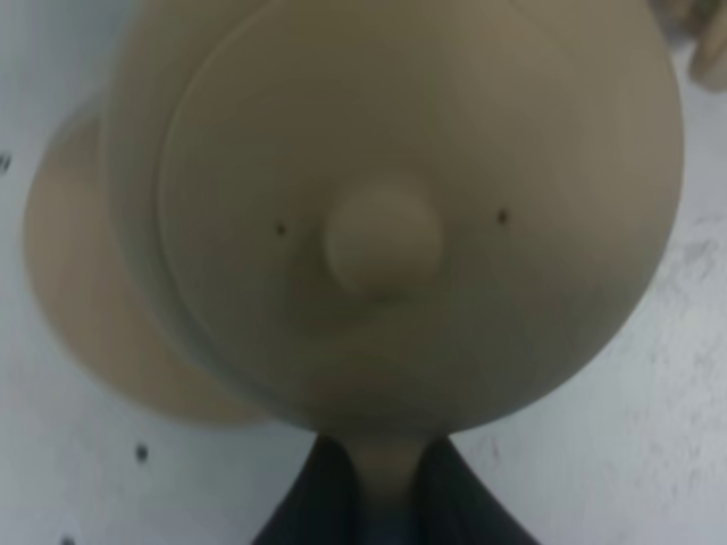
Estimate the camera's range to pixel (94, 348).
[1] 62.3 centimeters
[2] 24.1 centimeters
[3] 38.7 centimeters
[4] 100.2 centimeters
[2]
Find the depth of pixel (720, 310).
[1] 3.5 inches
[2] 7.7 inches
[2]
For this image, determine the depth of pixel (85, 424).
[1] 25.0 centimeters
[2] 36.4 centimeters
[1]
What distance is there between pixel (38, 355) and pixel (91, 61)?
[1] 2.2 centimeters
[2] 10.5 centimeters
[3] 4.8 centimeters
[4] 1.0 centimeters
[2]
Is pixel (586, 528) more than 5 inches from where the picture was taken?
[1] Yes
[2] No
[1]
